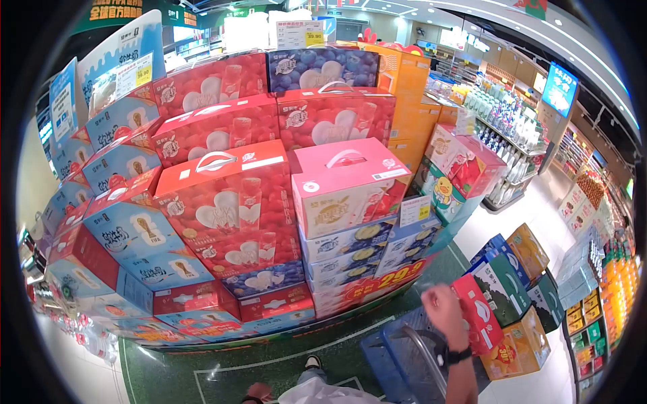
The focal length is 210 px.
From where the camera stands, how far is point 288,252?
668 mm

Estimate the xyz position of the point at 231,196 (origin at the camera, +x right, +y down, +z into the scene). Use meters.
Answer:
(-0.225, -0.027, 0.421)

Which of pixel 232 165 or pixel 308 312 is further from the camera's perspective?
pixel 308 312

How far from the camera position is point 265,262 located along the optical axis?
26.12 inches

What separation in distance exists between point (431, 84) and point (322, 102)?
13.765ft

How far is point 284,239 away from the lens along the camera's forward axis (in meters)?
0.61

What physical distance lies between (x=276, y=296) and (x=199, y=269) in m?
0.37

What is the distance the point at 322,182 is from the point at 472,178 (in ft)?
1.59

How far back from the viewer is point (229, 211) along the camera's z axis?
17.82 inches

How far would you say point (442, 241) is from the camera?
0.85m

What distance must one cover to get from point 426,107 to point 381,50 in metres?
0.25

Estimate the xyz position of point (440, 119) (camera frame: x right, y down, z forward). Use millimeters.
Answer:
(407, -338, 656)

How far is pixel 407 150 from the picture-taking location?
72.1cm

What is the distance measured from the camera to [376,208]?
0.51 m

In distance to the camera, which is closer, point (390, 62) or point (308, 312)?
point (390, 62)

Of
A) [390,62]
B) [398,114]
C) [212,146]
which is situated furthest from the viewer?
[398,114]

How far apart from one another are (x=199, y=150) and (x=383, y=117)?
1.642ft

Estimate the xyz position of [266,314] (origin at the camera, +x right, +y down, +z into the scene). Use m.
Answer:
(-0.270, 0.434, 0.743)

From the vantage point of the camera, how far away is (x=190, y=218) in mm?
413

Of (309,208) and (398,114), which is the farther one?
(398,114)

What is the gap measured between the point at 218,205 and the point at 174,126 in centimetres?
23.2

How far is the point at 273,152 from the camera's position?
432 millimetres

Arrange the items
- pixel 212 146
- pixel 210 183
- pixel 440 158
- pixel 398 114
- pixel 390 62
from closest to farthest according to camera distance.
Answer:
1. pixel 210 183
2. pixel 212 146
3. pixel 390 62
4. pixel 398 114
5. pixel 440 158
